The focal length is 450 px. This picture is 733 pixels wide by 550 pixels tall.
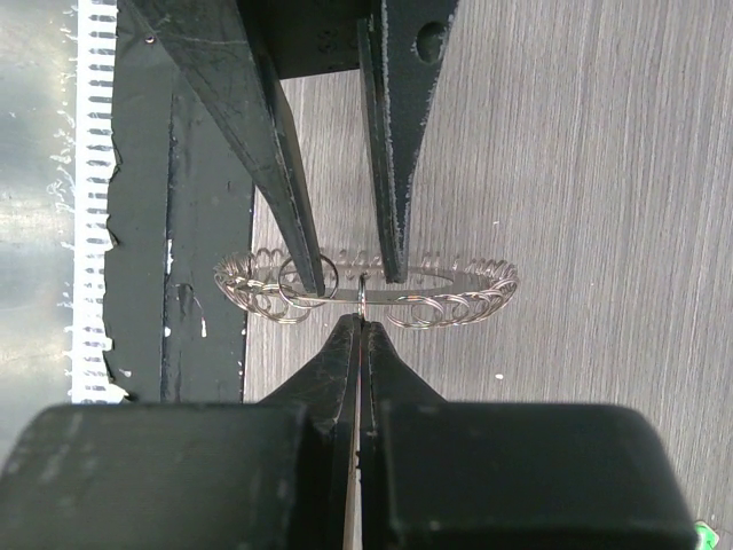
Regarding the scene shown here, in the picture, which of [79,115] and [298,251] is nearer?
[298,251]

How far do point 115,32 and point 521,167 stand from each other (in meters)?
0.30

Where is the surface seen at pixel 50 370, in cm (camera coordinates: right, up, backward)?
(-23.5, -7.1, -32.9)

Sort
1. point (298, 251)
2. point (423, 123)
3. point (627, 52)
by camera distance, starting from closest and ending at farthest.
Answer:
1. point (423, 123)
2. point (298, 251)
3. point (627, 52)

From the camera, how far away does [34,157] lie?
1.024ft

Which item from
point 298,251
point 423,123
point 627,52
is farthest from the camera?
point 627,52

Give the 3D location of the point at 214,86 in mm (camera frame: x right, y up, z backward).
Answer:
(-36, 44, -105)

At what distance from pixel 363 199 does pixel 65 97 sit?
0.22 meters

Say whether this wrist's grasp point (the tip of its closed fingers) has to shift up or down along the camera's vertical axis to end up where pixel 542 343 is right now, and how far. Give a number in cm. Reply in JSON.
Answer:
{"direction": "down", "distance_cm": 3.3}

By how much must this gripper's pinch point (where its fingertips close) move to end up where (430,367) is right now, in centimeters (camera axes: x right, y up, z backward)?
(4.9, -5.1, -18.2)

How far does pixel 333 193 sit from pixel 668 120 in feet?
0.80

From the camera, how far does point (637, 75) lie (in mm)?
311

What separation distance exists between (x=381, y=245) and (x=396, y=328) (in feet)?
0.62

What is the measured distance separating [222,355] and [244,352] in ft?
0.05

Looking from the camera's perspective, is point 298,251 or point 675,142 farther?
point 675,142

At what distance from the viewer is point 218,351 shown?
1.078 ft

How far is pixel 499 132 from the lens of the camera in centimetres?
31.4

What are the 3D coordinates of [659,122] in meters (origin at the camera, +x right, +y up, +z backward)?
(0.206, 0.108, -0.314)

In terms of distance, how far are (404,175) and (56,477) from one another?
111 millimetres

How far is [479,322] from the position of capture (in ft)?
1.08

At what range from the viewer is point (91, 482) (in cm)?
3.1

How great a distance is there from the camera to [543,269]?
32.5 centimetres

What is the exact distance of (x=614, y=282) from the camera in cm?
32.6

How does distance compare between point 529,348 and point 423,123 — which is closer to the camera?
point 423,123

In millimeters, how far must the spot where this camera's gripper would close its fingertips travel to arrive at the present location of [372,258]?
174

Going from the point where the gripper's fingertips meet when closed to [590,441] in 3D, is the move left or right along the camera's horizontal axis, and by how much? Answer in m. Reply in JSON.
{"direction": "right", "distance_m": 0.019}

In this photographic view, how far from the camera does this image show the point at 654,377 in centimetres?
33.4
